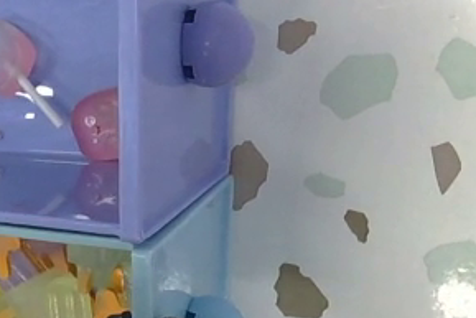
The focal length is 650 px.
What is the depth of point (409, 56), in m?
0.169
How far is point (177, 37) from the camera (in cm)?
13.4
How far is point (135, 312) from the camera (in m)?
0.132
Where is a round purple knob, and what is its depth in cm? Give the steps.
Pixel: (214, 33)
Edge pixels: (217, 2), (217, 86)
Span in the image = 86 - 2 = 84 px
Real span ≈ 1.7 cm
Depth = focal length × real span / span in the image = 650 × 1.7 / 84 = 13.2 cm
